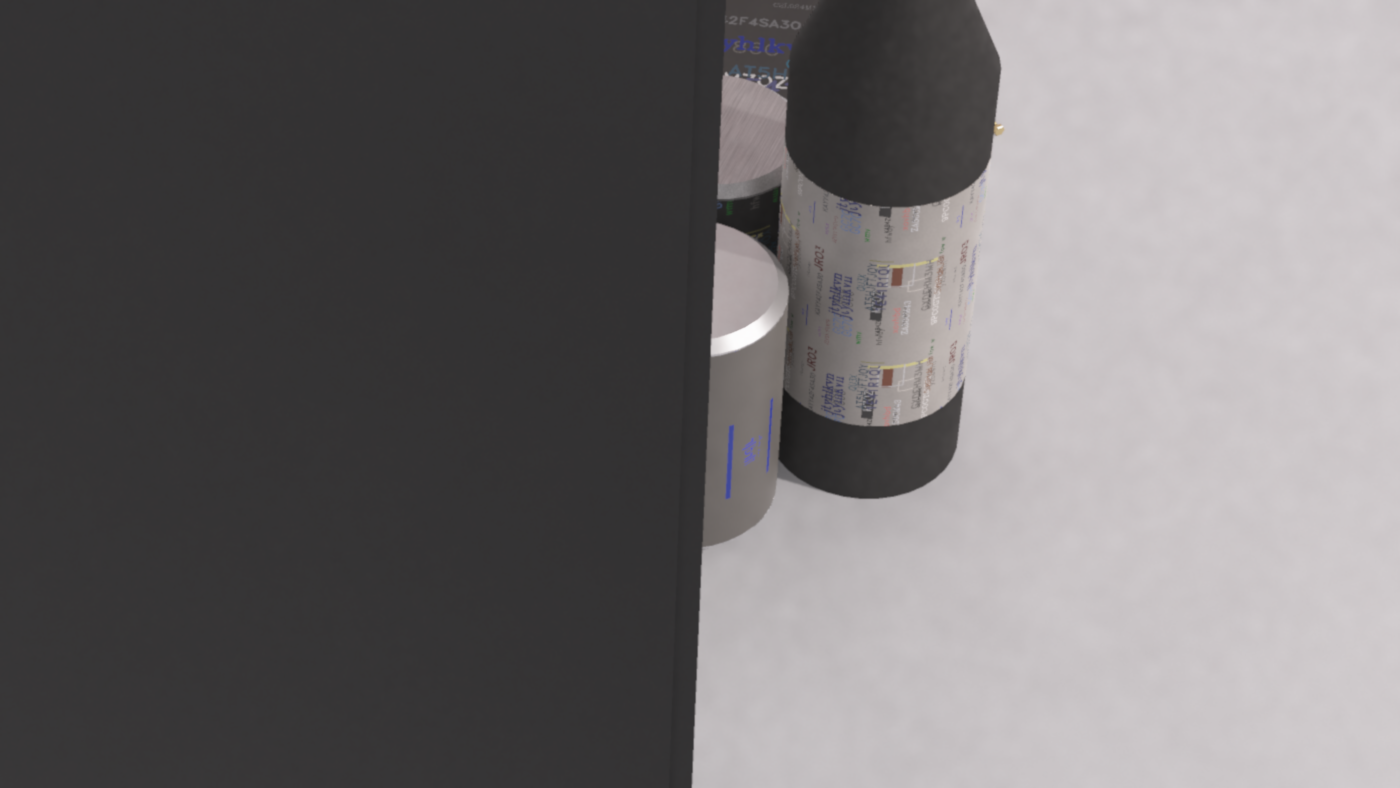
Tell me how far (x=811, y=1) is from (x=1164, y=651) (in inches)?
14.93

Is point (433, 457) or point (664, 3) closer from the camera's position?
point (664, 3)

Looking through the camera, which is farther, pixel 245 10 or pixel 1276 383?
pixel 1276 383

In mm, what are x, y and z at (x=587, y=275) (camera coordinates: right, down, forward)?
(-23, -24, 686)

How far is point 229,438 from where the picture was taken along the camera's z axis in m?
0.715

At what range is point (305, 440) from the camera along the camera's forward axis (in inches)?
28.21

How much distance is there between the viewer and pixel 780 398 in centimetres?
124.9

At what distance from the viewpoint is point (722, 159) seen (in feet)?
4.159

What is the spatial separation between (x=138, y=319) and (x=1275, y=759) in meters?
0.627

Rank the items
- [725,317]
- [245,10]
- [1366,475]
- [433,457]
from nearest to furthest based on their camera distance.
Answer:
[245,10] < [433,457] < [725,317] < [1366,475]

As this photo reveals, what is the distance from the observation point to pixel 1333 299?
4.543ft

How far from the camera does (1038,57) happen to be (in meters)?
1.495

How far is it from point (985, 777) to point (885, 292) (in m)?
0.180

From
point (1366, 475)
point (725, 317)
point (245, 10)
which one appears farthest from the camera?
point (1366, 475)

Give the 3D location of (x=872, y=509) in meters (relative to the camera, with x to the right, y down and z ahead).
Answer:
(0.067, 0.045, 1.290)

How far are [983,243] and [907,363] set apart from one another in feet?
0.565

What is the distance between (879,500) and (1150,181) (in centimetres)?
23.1

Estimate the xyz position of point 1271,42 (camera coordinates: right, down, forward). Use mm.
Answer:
(259, -159, 1508)

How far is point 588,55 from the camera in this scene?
646mm

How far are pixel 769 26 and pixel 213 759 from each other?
28.83 inches

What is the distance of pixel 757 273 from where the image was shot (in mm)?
1222

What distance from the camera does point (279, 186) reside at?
66.6 centimetres

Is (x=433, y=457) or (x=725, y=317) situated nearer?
(x=433, y=457)
